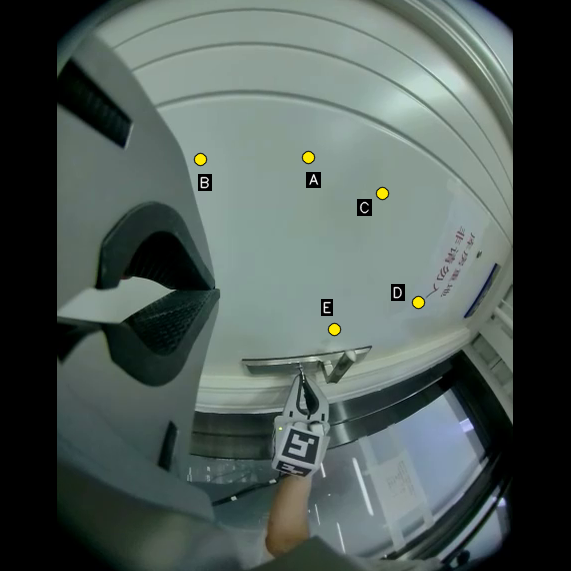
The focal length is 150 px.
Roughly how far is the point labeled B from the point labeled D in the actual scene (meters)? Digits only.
0.489
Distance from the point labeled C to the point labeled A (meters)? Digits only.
0.109
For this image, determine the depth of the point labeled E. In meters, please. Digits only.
0.294
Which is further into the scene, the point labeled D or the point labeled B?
point labeled D
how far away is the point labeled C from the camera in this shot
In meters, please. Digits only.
0.161
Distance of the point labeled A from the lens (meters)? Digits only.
0.136
